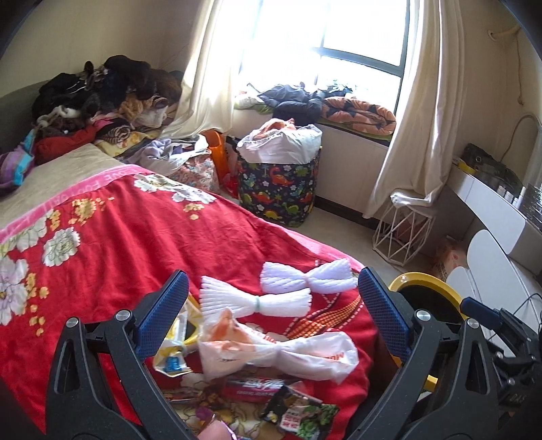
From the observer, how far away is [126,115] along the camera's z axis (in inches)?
44.30

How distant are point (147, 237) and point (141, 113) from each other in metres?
1.405

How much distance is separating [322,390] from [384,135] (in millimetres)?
1439

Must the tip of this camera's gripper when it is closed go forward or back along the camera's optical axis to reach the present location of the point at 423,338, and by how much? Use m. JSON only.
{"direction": "back", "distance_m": 0.081}

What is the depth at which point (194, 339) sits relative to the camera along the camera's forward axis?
0.183 meters

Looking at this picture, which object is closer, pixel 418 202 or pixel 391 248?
pixel 418 202

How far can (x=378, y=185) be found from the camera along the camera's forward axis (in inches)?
46.29

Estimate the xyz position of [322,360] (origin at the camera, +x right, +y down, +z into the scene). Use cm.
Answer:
(5.3, 14.7, 16.8)

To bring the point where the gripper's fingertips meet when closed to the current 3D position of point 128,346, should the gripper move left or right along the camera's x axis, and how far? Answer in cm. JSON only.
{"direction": "left", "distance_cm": 4.8}

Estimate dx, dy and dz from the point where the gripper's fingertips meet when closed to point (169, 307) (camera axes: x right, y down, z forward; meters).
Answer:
(-0.048, 0.009, -0.046)

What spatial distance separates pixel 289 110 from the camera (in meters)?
1.344

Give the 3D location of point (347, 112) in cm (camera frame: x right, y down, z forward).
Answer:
(53.7, -71.7, 125.6)

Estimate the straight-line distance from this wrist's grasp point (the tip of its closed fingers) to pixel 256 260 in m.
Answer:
0.224

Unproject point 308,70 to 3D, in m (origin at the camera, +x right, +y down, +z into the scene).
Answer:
(0.405, -1.541, 1.796)

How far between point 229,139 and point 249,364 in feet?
5.430

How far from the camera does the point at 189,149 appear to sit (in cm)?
126.5

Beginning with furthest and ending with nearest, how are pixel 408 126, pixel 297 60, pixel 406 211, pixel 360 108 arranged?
pixel 297 60, pixel 360 108, pixel 406 211, pixel 408 126

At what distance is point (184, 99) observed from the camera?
1.430 m

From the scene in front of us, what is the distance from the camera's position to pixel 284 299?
0.809 ft

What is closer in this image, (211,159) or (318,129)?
(318,129)

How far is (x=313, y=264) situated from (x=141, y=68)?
1.698 meters

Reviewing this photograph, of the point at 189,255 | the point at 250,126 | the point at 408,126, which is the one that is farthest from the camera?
the point at 250,126

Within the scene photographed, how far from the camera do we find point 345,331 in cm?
25.3

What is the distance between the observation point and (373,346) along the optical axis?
0.249 m

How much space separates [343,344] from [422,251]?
4.945ft

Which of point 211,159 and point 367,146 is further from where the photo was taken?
point 211,159

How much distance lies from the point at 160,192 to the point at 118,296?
0.327m
